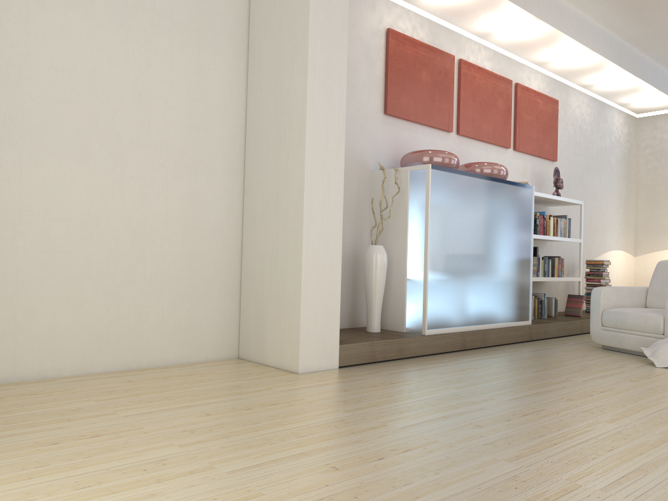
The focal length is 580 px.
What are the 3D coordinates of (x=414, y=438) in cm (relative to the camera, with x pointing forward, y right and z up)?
(248, 34, -80)

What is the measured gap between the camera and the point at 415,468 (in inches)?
83.2

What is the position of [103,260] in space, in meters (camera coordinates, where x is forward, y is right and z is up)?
(3.66, -1.45, -0.06)

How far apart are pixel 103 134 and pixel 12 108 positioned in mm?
517

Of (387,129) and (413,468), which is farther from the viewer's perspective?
(387,129)

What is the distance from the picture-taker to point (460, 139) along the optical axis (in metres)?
6.15

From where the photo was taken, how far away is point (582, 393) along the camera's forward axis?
347 cm

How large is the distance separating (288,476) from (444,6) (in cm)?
495

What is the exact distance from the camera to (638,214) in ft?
30.4

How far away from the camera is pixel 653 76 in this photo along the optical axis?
7.90 meters

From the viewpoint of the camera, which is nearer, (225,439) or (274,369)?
(225,439)

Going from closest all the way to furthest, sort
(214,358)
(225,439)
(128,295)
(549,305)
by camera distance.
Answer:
(225,439) < (128,295) < (214,358) < (549,305)

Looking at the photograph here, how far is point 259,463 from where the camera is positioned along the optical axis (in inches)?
83.5

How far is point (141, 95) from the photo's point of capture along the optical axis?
3821 millimetres

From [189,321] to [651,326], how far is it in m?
3.78

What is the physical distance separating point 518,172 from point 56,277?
528 centimetres

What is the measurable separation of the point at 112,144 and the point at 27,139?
495 millimetres

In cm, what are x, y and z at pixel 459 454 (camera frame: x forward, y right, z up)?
(229, 50, -80)

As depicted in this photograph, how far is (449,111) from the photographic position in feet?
19.5

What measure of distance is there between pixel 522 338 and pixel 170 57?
404 cm

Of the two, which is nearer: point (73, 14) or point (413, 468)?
point (413, 468)

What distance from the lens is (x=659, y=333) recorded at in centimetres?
484

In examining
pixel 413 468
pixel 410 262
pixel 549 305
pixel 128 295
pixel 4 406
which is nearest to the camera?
pixel 413 468
